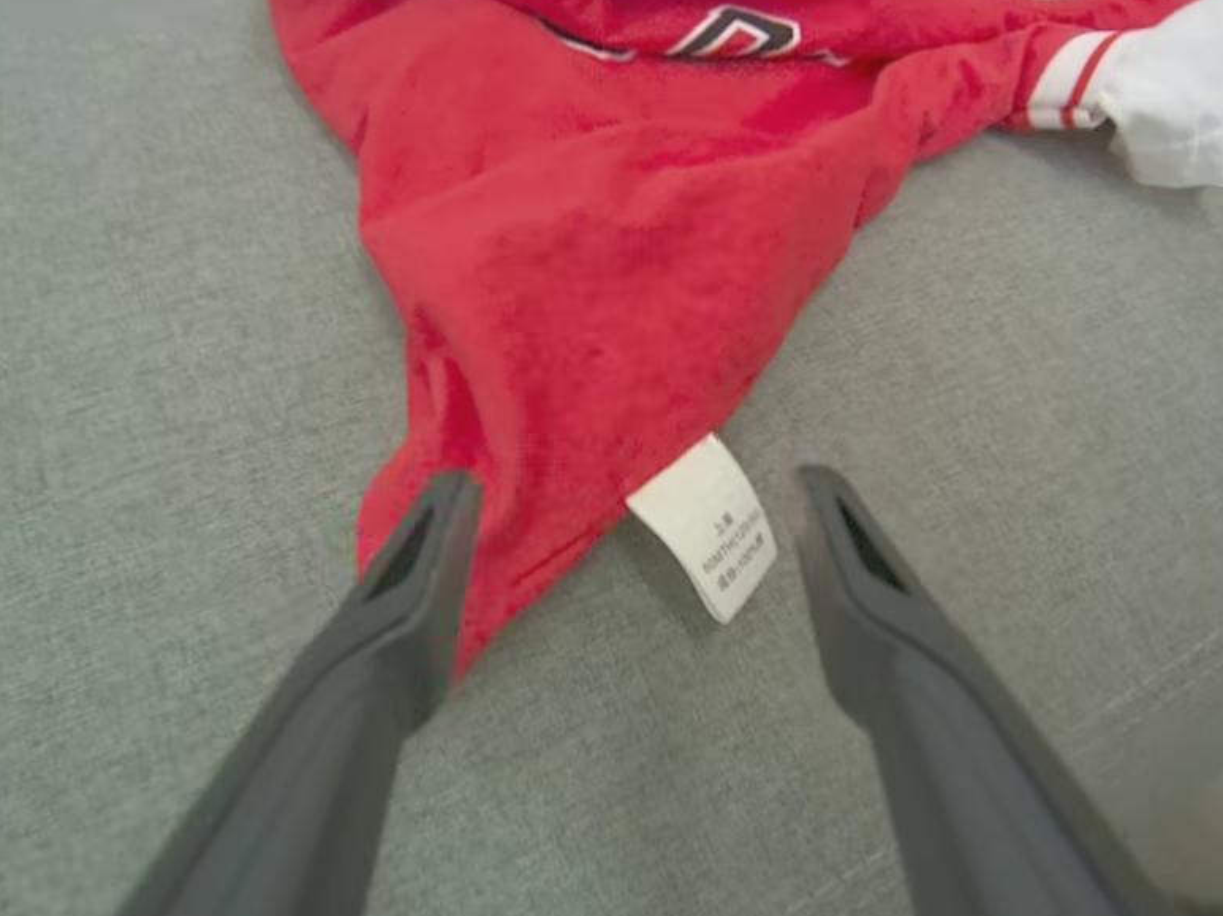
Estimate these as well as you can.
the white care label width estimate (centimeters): 3.1
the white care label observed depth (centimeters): 15.5
